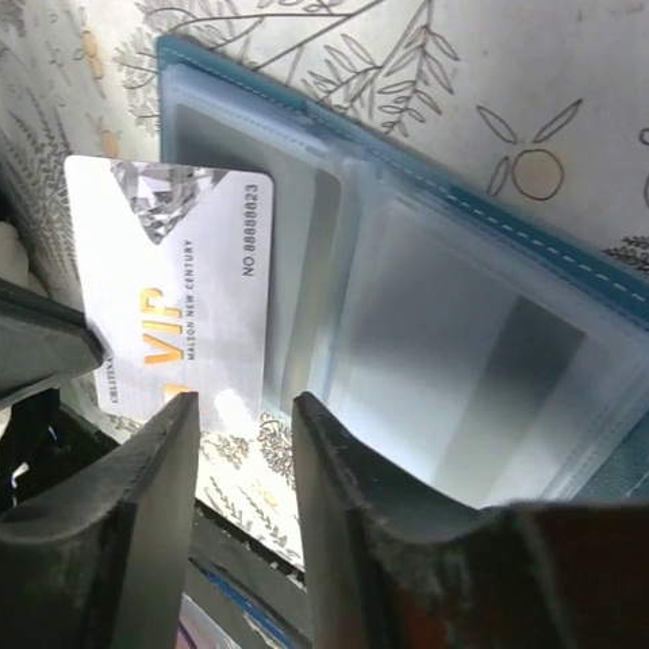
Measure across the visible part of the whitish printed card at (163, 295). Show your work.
Real size ≈ 5.4 cm
Edges: (83, 291), (267, 302)
Apparent size = √((267 − 83)² + (302 − 291)²) = 184 px
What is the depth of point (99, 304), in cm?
17.1
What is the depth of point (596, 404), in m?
0.101
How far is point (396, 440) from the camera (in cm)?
14.7
